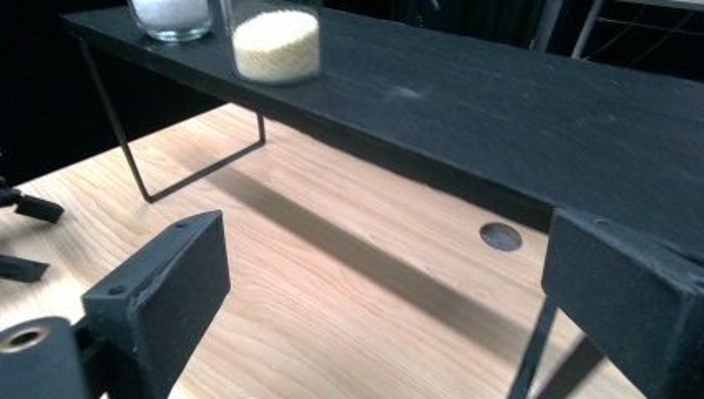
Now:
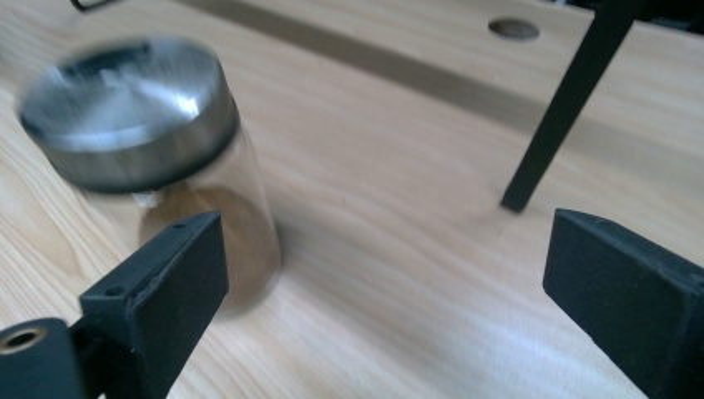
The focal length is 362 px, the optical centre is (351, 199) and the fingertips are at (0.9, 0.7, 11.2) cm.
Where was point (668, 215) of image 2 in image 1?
out of view
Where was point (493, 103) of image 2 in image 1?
[484, 327]
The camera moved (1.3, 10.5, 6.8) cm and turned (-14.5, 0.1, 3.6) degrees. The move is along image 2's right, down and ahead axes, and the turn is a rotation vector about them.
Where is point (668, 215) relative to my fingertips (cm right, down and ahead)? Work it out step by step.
Same point in image 1: out of view, so can't triangulate
Estimated depth ≈ 23.9 cm
Right of the camera ≈ 21.1 cm
Down from the camera ≈ 1.1 cm
Offset = (right, down, depth) - fingertips = (21.1, 1.1, 23.9) - (0.9, 0.7, 11.2) = (20.2, 0.4, 12.7) cm
Between the fingers? no
